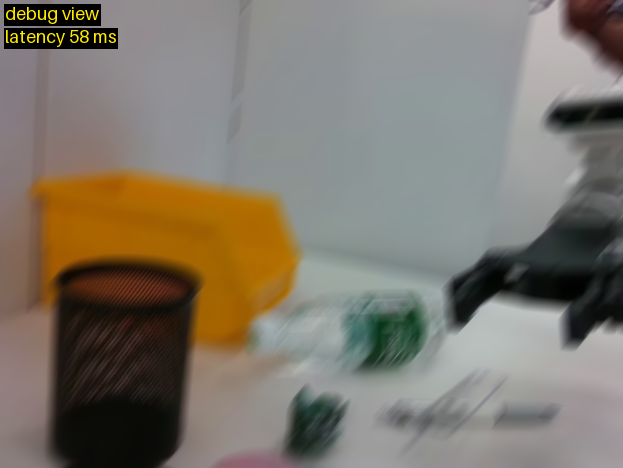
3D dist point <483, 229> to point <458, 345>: 0.282 m
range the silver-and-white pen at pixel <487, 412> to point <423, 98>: 0.496 m
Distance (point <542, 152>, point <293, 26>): 1.677 m
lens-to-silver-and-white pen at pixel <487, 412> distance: 0.458 m
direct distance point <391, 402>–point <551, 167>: 2.029 m
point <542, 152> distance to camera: 2.259 m
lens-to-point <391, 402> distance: 0.469 m
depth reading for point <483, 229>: 0.844 m
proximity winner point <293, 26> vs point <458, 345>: point <458, 345>
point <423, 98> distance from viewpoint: 0.829 m
